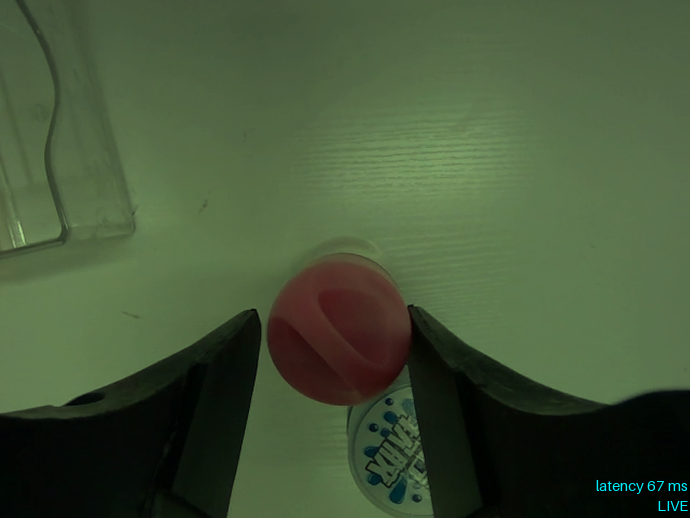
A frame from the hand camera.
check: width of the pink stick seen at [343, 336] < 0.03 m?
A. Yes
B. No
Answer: B
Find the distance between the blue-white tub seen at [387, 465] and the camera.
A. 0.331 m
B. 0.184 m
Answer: B
